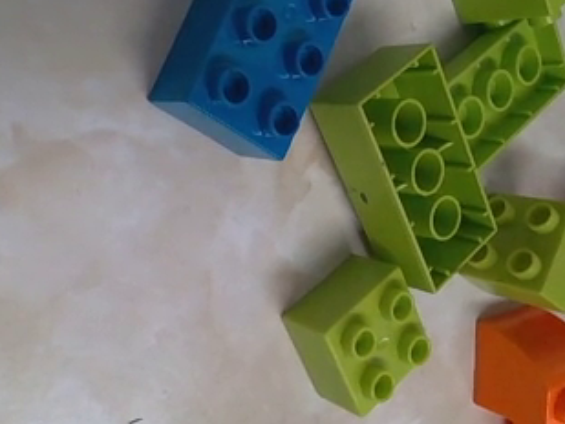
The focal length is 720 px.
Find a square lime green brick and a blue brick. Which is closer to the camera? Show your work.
Square lime green brick: pixel (538, 256), depth: about 22.3 cm
Blue brick: pixel (253, 46), depth: about 16.6 cm
Depths: 16.6 < 22.3
Closer to the camera: blue brick
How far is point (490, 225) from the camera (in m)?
0.216
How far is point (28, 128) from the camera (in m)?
0.162
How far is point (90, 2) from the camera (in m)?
0.166
